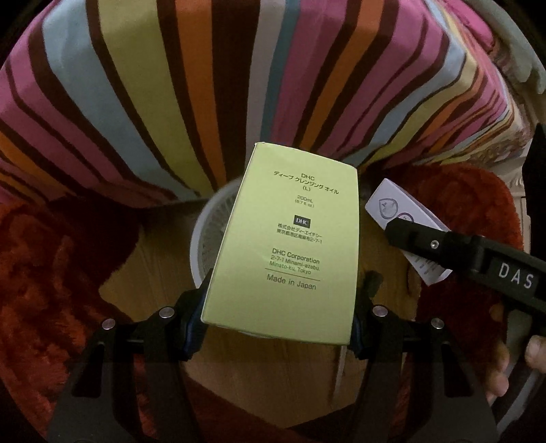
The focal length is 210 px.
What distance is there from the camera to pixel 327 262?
77mm

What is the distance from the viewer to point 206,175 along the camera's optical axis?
23.3cm

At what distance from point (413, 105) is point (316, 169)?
16.7 cm

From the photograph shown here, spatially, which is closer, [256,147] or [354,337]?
[354,337]

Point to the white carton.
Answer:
[402,218]

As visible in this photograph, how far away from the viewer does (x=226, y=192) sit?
26.8 cm

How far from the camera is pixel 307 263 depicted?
0.249 ft

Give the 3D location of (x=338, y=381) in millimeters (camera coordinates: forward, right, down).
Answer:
(531, 223, 542)

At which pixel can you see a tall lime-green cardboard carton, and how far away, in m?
(284,241), 0.078 m

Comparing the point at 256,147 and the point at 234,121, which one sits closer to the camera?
the point at 256,147

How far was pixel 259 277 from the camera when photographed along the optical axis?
0.071 metres

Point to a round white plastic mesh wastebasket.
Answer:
(204, 245)

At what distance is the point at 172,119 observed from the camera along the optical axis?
0.407 ft

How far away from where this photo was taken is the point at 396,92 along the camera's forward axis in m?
0.134

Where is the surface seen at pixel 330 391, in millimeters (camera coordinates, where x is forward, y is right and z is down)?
(532, 201, 590)

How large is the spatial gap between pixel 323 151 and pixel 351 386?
78.0 cm

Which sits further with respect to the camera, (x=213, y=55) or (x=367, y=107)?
(x=367, y=107)

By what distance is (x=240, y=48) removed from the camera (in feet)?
0.274

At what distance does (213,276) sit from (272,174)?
0.163 ft

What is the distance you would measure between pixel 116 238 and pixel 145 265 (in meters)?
0.227
